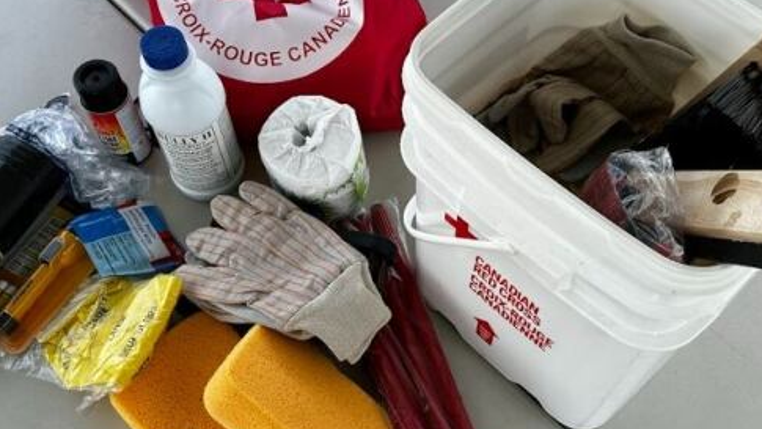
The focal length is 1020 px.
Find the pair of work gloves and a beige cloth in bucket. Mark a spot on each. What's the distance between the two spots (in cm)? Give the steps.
Pair of work gloves: at (283, 272), depth: about 93.0 cm
Beige cloth in bucket: at (591, 93), depth: about 93.3 cm
Difference across the image: about 32.7 cm
Depth difference = 93.3 - 93.0 = 0.3 cm
Distance = sqrt(difference across the image^2 + depth difference^2) = sqrt(32.7^2 + 0.3^2) = 32.7 cm
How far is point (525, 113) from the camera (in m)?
0.946
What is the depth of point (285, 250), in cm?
94.7
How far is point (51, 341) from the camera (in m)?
0.961
